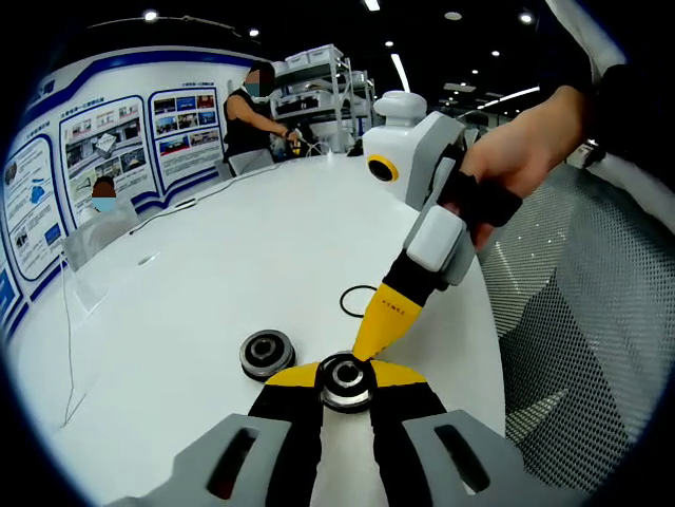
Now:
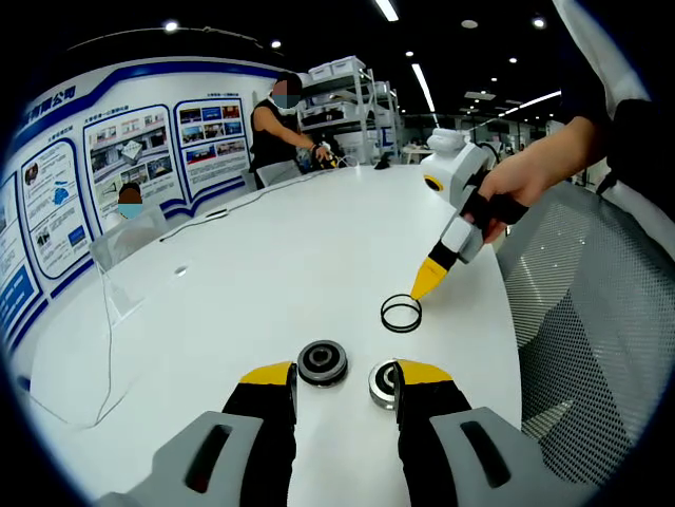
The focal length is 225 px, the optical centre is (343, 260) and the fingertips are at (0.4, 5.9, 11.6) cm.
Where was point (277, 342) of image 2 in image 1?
[236, 332]
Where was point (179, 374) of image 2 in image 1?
[136, 368]
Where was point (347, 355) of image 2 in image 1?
[295, 347]
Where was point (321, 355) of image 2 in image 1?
[264, 347]
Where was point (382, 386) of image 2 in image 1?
[331, 382]
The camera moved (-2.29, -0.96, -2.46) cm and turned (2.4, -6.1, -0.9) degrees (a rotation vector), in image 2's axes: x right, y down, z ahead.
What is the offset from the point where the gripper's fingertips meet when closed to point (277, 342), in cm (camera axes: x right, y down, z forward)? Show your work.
Match in image 1: (236, 332)
Lens distortion: too large to triangulate
Depth ≈ 21.9 cm
Right of the camera ≈ -6.9 cm
Down from the camera ≈ 8.7 cm
From the fingertips = (right, down, depth) - fingertips = (-6.9, 8.7, 21.9) - (0.4, 5.9, 11.6) = (-7.3, 2.8, 10.3) cm
If I closed now, would that point be between the fingertips? no
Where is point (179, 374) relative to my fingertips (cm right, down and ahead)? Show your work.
Match in image 1: (136, 368)
Lens distortion: too large to triangulate
Depth ≈ 17.6 cm
Right of the camera ≈ -18.2 cm
Down from the camera ≈ 12.7 cm
From the fingertips = (right, down, depth) - fingertips = (-18.2, 12.7, 17.6) - (0.4, 5.9, 11.6) = (-18.6, 6.8, 6.0) cm
If I closed now, would that point be between the fingertips? no
